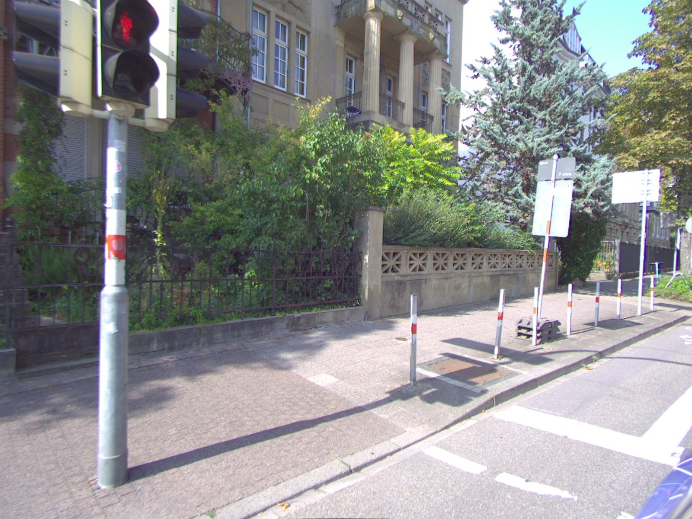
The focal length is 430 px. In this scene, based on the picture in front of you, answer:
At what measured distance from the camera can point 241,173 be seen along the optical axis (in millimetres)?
8181

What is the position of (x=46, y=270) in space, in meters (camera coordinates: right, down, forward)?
(-4.27, 0.15, 6.09)

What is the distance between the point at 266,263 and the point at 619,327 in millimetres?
7009

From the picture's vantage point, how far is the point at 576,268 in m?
17.5

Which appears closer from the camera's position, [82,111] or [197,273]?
[82,111]

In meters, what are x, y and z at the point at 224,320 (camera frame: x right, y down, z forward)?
(-1.66, 0.80, 5.86)

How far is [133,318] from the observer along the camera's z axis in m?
5.30

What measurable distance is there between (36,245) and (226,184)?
3.33 metres

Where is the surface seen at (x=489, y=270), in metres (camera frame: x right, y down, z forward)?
(3.86, 0.28, 11.59)

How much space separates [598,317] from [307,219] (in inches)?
246

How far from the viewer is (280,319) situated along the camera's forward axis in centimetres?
651

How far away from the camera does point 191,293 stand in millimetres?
6626

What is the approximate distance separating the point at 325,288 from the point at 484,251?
5585 millimetres

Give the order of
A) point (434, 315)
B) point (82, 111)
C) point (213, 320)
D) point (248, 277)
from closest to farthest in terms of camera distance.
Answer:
1. point (82, 111)
2. point (213, 320)
3. point (248, 277)
4. point (434, 315)

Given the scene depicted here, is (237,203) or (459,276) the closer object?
(237,203)

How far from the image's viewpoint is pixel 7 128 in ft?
28.6

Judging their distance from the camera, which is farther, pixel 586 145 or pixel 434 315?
pixel 586 145

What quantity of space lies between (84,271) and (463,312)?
7.09 meters

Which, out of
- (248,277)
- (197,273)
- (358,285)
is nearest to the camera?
(197,273)

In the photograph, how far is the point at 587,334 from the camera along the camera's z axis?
7617 mm

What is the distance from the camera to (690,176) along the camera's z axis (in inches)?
644

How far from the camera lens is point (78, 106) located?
249 centimetres

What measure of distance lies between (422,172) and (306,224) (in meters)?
5.40
